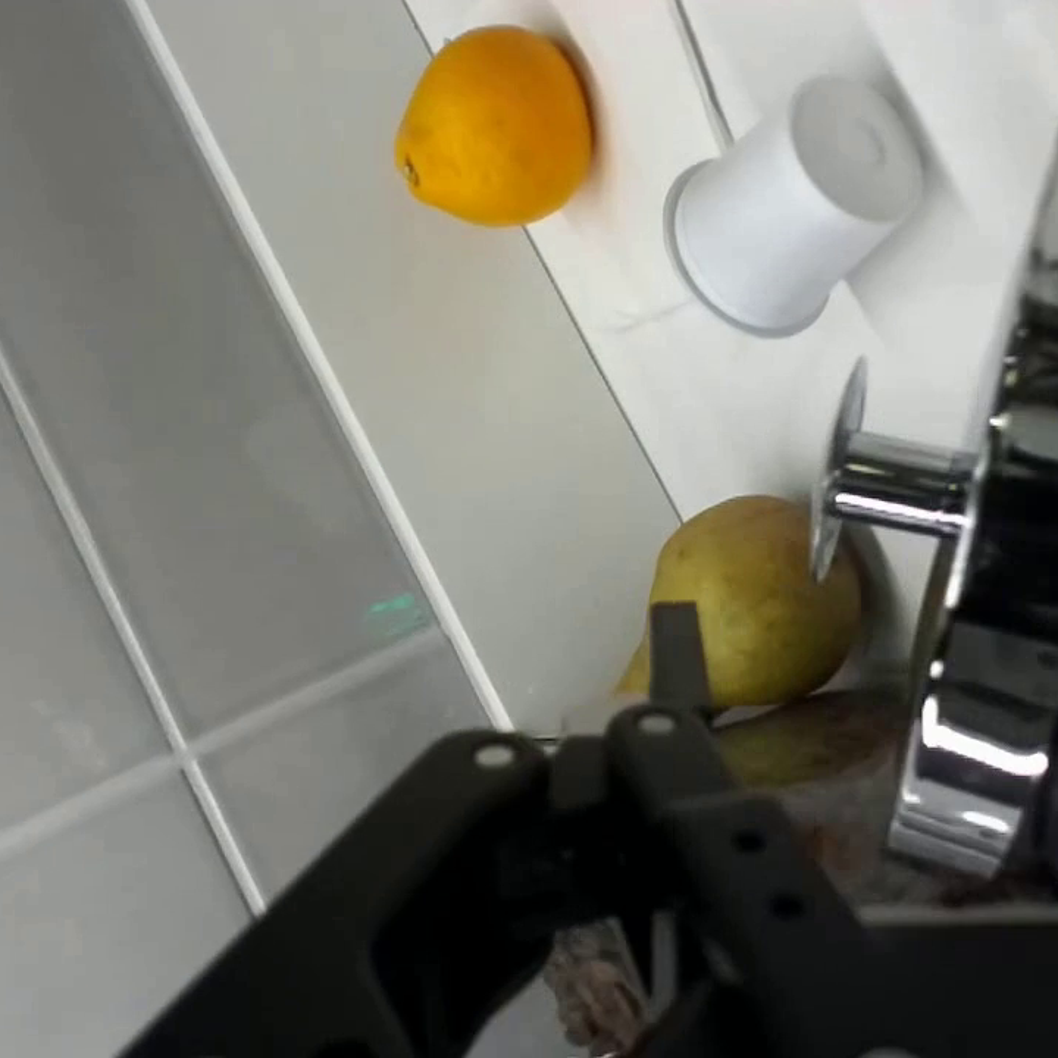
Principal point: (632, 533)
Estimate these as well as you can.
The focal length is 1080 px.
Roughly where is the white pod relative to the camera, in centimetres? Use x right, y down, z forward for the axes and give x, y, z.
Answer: (3.6, -7.2, 24.0)
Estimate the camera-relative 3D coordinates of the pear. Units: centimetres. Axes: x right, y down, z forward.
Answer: (3.9, 1.9, 31.9)
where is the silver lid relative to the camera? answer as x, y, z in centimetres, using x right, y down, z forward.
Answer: (4.7, -0.4, 12.7)
